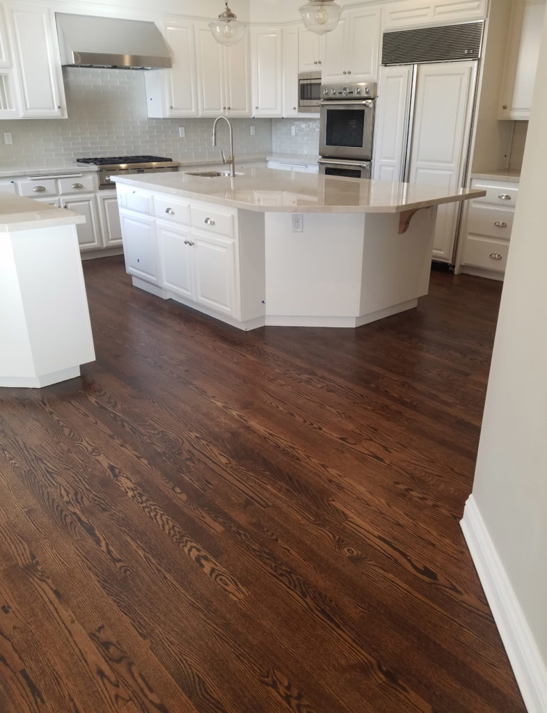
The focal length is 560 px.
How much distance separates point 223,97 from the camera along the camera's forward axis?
6.35 m

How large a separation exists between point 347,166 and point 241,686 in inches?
206

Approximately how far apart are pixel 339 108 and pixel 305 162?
0.75m

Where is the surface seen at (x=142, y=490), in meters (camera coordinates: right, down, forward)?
(-0.51, 0.53, 2.18)

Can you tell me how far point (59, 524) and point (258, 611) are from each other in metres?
0.83

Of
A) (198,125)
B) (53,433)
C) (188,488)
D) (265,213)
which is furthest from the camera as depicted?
(198,125)

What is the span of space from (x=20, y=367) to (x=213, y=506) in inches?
58.5

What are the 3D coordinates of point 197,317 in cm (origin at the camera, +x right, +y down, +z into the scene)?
(-56, -29, 408)

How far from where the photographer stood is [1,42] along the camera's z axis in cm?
482

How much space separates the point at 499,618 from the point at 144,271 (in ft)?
12.2

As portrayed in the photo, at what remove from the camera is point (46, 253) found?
2.81 metres

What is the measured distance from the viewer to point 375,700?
1390 mm

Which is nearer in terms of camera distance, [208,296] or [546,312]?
[546,312]

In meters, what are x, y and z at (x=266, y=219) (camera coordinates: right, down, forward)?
(-0.05, -0.88, 3.58)

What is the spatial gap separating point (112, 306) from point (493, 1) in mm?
3809

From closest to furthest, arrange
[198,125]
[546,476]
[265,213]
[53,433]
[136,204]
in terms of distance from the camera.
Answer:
[546,476] → [53,433] → [265,213] → [136,204] → [198,125]

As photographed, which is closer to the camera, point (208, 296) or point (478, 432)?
point (478, 432)

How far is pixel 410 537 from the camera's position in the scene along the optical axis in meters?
1.94

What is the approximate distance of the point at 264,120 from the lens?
715 cm

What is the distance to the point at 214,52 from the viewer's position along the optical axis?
20.1ft

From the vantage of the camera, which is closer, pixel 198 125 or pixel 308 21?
pixel 308 21

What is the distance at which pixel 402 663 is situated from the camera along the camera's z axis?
148 centimetres

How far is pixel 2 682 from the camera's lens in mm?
1442
